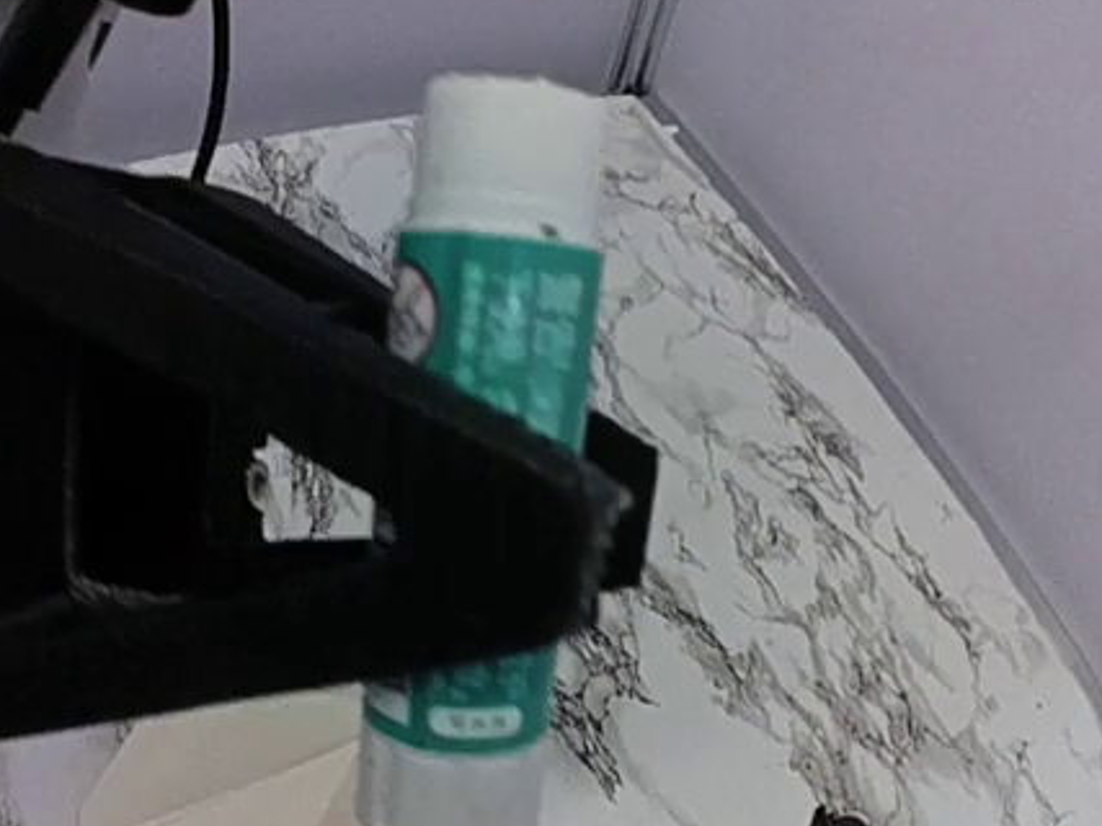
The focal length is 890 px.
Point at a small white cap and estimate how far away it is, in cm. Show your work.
Position in the image: (507, 143)
Endpoints: (418, 148), (600, 165)
Size in the image = sqrt((600 - 418)**2 + (165 - 148)**2) = 183 px
True size ~ 1.6 cm
Depth = focal length * true size / size in the image = 890 * 1.6 / 183 = 7.8 cm
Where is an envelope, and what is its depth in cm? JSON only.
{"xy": [207, 806], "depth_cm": 36.5}
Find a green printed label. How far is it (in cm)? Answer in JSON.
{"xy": [494, 311], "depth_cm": 7.4}
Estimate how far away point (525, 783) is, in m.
0.08
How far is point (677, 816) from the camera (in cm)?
41.0
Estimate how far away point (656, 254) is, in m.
0.66
